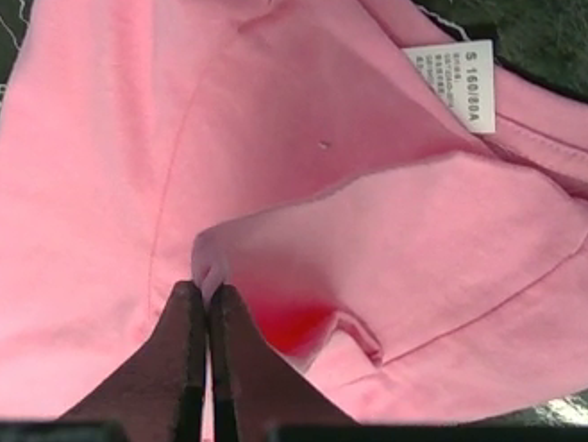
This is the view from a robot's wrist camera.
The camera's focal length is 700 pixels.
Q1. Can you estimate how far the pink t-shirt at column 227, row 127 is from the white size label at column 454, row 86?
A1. Around 7.9 cm

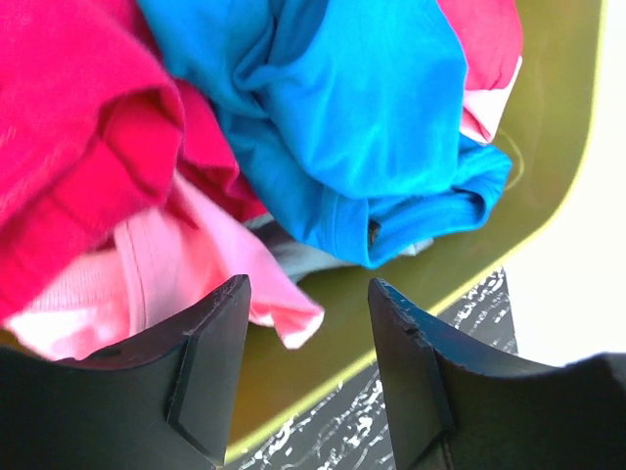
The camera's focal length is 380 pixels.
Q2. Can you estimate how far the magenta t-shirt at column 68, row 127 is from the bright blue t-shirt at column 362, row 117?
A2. Around 12.5 cm

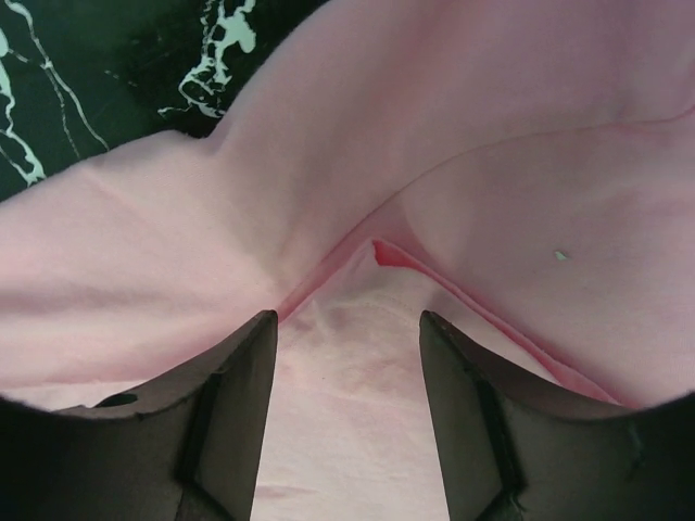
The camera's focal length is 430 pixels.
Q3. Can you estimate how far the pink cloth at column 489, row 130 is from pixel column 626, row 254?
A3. Around 5.7 cm

